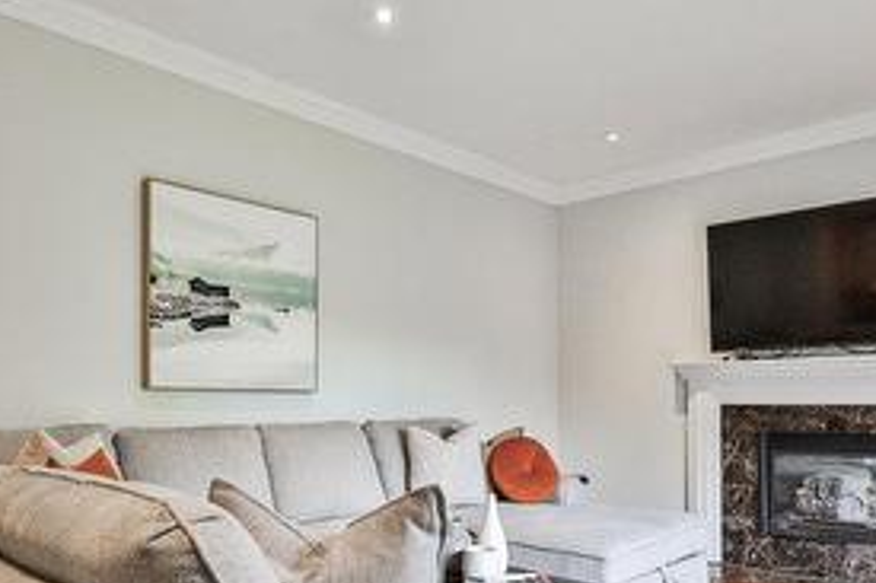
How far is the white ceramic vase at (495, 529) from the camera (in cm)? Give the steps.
Opposite edges: (486, 496), (503, 574)
Physical span ≈ 25.3 cm
Span in pixels = √((503 − 486)² + (574 − 496)²) = 80 px
Focal length ≈ 740 px
Depth = focal length × physical span / span in pixels = 740 × 25.3 / 80 = 234.0 cm
